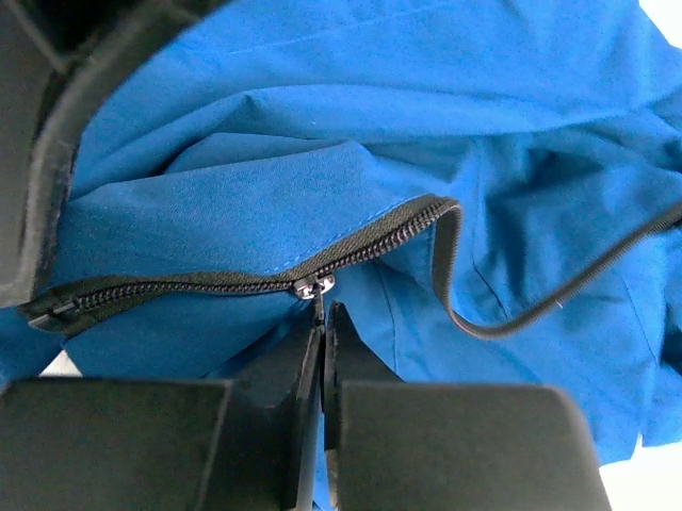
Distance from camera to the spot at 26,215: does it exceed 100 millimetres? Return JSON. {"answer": false}
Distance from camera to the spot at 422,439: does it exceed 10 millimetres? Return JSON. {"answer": true}
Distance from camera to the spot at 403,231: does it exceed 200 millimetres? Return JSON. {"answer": false}
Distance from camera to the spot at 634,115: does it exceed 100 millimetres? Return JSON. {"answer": true}
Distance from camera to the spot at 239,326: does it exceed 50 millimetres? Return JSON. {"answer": true}
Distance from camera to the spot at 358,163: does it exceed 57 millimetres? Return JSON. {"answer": true}
